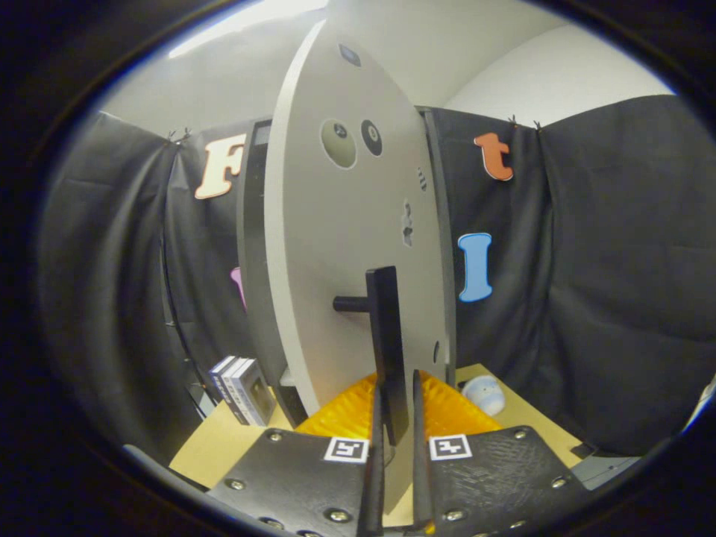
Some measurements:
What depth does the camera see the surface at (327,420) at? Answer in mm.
About 88 mm.
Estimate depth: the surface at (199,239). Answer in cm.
It's 78.5 cm away.
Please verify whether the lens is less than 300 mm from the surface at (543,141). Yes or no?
no
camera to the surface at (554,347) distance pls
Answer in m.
About 0.779 m.
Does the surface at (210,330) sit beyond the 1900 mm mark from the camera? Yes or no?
no
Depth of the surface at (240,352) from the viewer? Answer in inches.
Close to 32.5 in.
